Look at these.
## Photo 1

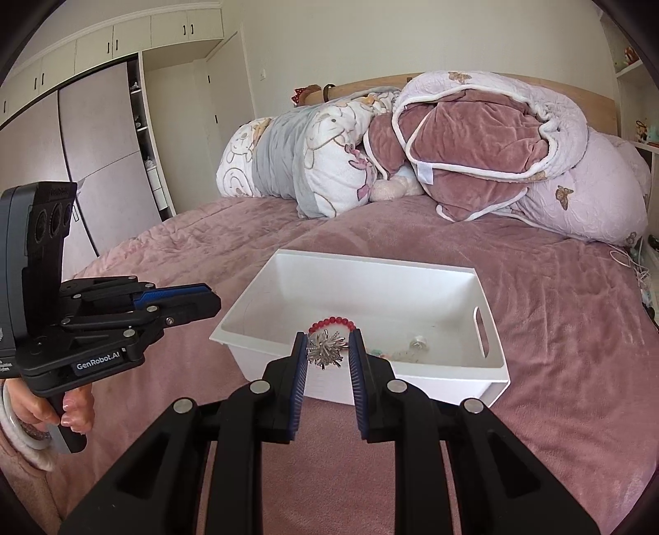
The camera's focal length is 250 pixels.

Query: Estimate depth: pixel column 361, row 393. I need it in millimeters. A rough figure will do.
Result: approximately 79 millimeters
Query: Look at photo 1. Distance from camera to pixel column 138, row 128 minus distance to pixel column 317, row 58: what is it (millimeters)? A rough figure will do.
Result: approximately 312 millimeters
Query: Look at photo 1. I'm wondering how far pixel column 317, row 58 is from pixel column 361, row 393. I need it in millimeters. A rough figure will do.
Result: approximately 1818 millimeters
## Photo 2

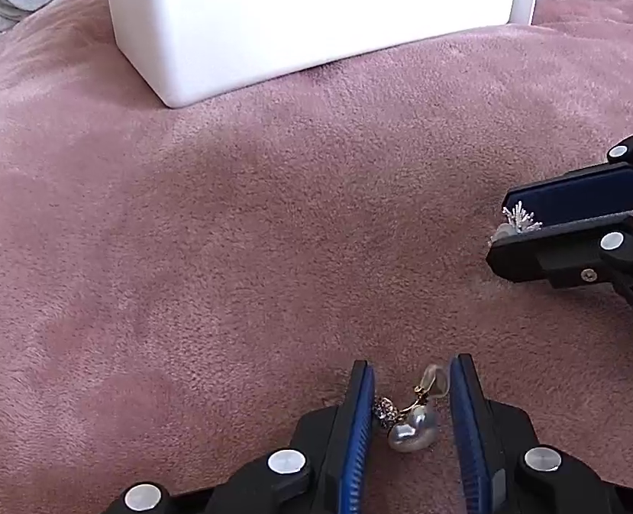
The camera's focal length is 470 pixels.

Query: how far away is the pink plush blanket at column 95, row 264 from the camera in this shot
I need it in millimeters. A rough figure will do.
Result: approximately 161 millimeters
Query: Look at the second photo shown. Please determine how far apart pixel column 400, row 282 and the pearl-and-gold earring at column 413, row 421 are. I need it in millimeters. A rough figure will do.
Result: approximately 54 millimeters
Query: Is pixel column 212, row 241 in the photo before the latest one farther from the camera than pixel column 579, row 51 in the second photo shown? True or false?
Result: true
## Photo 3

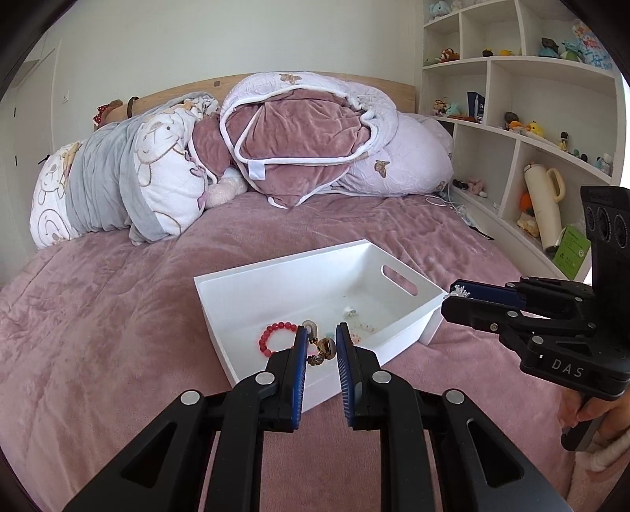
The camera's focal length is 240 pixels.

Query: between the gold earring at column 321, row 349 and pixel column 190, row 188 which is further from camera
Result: pixel column 190, row 188
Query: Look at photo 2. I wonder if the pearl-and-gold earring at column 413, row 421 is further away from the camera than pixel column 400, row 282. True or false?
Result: false
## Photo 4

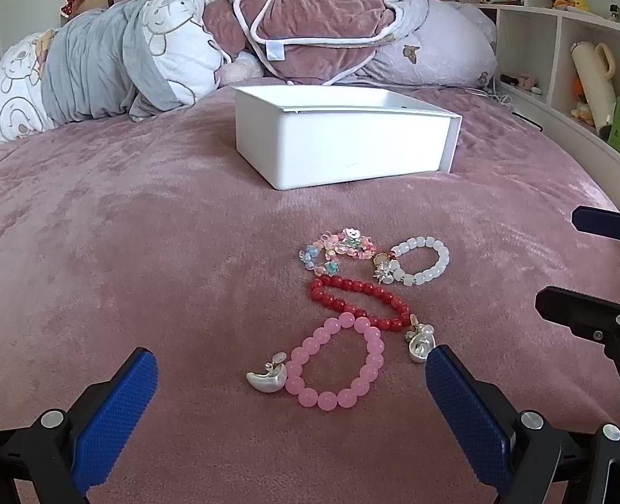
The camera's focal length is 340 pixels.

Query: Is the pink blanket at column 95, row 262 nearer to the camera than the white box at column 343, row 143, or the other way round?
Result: the pink blanket
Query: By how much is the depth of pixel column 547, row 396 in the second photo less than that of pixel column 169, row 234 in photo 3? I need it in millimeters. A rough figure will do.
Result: 408 millimeters
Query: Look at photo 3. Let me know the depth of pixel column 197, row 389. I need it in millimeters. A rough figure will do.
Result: approximately 231 millimeters
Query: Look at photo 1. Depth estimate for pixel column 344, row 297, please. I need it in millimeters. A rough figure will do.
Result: approximately 373 millimeters
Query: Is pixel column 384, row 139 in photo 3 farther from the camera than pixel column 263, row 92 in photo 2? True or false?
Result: true
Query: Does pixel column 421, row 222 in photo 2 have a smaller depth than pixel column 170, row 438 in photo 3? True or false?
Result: false
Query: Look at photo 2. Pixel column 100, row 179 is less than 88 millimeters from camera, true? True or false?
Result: false
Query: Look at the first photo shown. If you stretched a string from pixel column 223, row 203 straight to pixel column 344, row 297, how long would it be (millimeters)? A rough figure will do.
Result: approximately 1008 millimeters
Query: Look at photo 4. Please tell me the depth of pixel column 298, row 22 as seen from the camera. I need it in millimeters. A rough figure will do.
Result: approximately 751 millimeters
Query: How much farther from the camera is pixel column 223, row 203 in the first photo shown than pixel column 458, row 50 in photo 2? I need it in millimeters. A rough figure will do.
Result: 866 millimeters
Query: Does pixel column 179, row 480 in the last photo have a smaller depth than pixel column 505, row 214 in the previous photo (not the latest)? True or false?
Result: true
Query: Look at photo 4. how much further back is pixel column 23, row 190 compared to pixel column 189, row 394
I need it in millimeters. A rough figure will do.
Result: approximately 279 millimeters
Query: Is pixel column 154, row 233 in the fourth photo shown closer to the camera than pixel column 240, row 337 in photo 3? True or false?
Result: true
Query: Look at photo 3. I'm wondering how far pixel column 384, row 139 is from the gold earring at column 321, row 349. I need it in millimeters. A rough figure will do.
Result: approximately 785 millimeters
